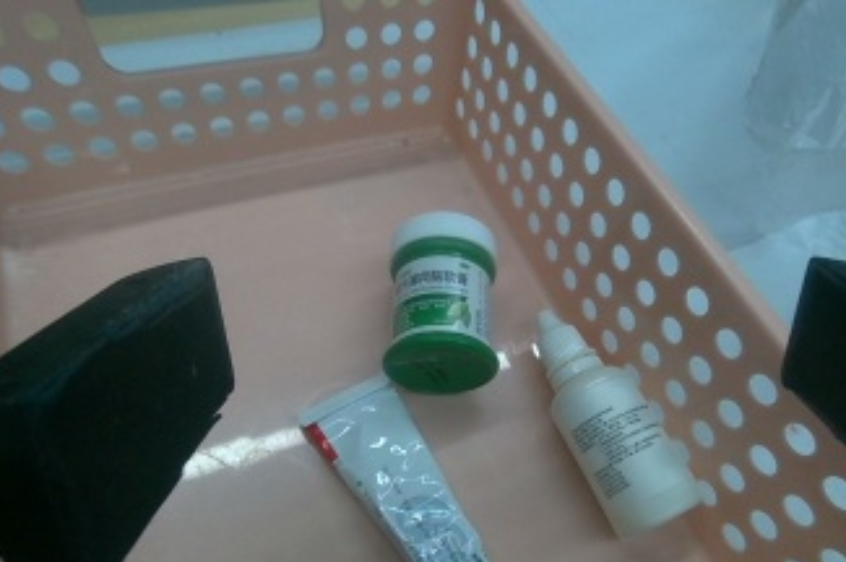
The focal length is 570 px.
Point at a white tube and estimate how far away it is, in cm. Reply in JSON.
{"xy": [363, 433], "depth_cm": 18.6}
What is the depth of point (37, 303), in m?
0.205
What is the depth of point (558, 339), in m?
0.201
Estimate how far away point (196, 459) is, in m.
0.183
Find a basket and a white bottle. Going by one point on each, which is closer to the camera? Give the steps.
Basket: pixel (253, 162), depth ≈ 25.0 cm
White bottle: pixel (607, 420), depth ≈ 17.9 cm
Compare the depths: 17.9 < 25.0
Closer: white bottle
